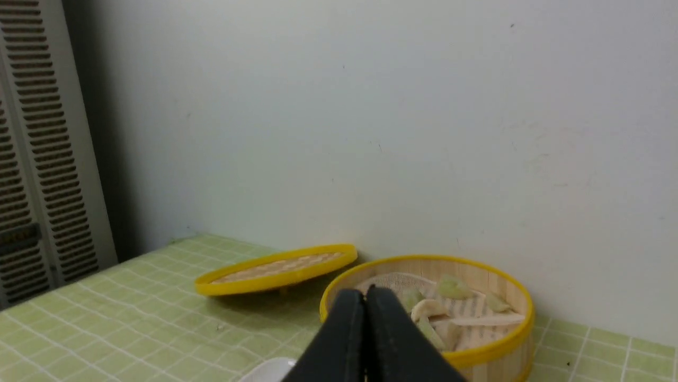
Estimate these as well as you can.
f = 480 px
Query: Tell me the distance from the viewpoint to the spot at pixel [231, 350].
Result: 25.3 in
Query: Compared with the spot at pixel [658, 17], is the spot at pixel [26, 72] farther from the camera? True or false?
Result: True
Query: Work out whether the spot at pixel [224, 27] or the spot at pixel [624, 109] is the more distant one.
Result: The spot at pixel [224, 27]
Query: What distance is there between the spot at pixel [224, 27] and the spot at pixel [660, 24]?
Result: 27.4 in
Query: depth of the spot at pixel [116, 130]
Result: 48.7 in
